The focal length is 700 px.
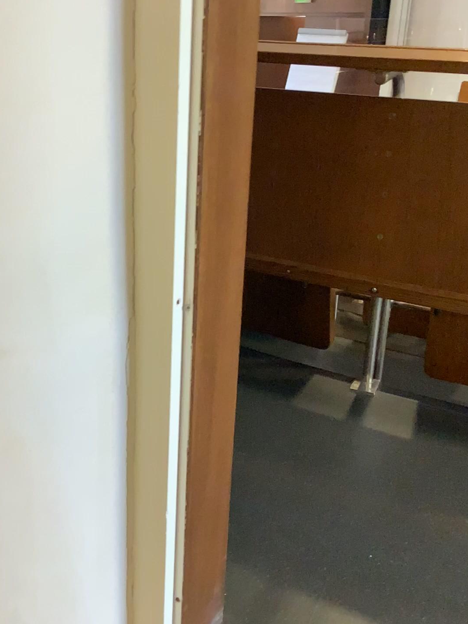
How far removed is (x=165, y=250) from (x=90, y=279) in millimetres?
80

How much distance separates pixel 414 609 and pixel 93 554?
51 cm

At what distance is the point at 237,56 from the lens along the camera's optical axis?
26.7 inches

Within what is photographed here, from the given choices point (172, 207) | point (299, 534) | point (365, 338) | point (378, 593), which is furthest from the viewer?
point (365, 338)

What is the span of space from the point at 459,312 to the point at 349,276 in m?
0.26

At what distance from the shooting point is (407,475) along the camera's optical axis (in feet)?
4.50

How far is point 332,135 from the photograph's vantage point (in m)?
1.53

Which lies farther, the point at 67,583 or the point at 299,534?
the point at 299,534

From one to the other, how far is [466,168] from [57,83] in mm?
1043

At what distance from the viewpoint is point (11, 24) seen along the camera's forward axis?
559 millimetres

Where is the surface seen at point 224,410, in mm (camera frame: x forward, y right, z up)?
(862, -12, -120)

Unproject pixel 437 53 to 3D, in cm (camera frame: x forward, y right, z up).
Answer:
(131, 39, 49)

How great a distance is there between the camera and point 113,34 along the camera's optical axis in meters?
0.62

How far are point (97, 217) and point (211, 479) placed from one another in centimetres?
38

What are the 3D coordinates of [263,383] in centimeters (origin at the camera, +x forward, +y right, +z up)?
(170, 7, -17)

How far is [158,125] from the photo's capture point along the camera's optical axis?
65 cm

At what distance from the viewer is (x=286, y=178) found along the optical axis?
1.63 metres

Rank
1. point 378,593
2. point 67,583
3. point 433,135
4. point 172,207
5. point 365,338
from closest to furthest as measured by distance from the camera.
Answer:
point 172,207, point 67,583, point 378,593, point 433,135, point 365,338

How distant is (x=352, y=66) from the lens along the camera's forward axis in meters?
1.39

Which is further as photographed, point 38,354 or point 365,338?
point 365,338

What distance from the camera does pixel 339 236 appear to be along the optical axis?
1.62 metres

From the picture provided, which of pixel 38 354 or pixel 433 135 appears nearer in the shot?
pixel 38 354

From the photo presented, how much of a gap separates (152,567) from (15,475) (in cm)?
23
